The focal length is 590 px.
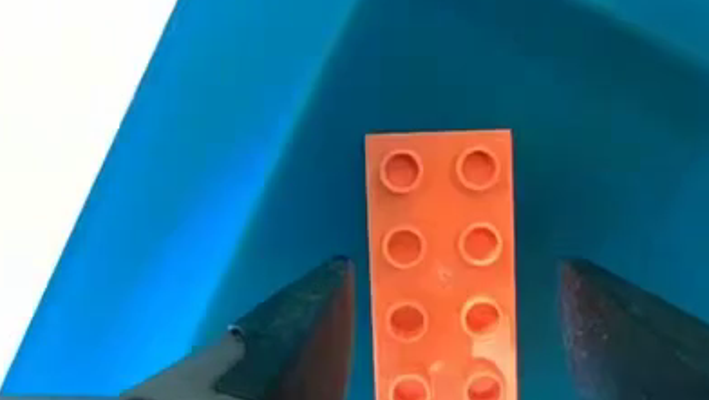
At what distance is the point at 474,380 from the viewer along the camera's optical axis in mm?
116

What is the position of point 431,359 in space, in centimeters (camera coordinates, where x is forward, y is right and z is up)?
(11.6, 1.5, -3.2)

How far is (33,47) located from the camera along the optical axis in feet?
0.498

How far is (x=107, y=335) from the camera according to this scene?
6.22 inches

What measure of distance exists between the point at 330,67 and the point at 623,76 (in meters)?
0.072

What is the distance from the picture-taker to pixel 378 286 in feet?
0.386

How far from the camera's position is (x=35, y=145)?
15.5 cm

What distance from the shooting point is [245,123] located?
148mm

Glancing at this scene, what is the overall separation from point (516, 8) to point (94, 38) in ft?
0.341

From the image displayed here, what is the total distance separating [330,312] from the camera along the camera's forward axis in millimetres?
85

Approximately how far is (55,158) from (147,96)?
29mm

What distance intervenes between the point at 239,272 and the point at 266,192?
0.86 inches

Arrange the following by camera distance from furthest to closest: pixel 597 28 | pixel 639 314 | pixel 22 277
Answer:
pixel 22 277 → pixel 597 28 → pixel 639 314

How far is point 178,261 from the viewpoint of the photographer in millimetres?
155

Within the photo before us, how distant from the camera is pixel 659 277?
0.468 ft

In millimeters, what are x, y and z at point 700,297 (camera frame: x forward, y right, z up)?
(142, 89, -25)

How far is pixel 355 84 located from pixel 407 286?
2.15 inches

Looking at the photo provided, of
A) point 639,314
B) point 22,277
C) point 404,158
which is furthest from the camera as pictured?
point 22,277

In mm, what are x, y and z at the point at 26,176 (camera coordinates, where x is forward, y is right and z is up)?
(156, -83, 6)

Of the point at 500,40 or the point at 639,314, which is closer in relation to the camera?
the point at 639,314

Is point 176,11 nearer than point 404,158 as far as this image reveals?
No

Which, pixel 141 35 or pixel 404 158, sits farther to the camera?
pixel 141 35

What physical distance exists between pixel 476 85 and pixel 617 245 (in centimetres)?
5.4
